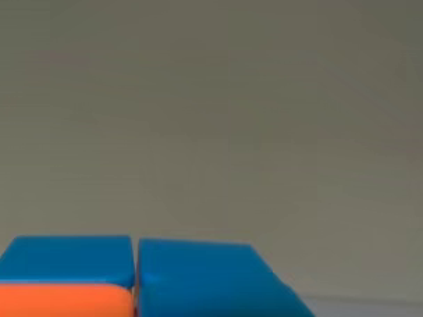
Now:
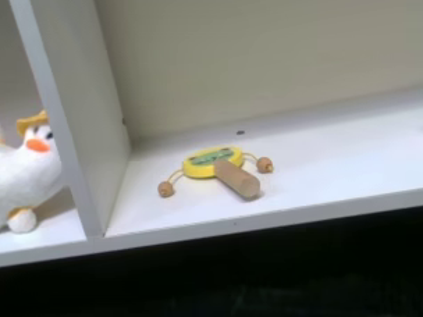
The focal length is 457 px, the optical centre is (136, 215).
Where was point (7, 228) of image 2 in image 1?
out of view
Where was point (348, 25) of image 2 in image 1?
[35, 191]
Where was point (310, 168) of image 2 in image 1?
out of view
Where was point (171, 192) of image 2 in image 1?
out of view
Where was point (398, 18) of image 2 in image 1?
[108, 202]
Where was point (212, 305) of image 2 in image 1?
out of view
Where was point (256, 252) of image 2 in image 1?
out of view
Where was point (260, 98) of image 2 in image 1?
out of view
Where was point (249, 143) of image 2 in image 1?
out of view
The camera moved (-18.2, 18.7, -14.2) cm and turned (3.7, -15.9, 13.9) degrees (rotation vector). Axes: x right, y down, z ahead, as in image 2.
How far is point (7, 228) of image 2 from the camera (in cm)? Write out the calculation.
In image 1: out of view, so can't triangulate
Estimated depth ≈ 37.0 cm
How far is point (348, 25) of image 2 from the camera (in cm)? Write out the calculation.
In image 1: (35, 191)
Lens distortion: small
Without the rotation = (35, 191) rotated by (-3.7, 15.9, -13.9) degrees = (163, 230)
Shift in y = 230 − 25 = 205 px
Pixels from centre = 230 − 215 = 15 px
Depth = (focal length × move down − pixels from centre × move ahead) / shift = (457 × 18.7 − 15 × (-14.2)) / 205 = (8545.9 − (-213)) / 205 = 8758.9 / 205 = 42.7 cm
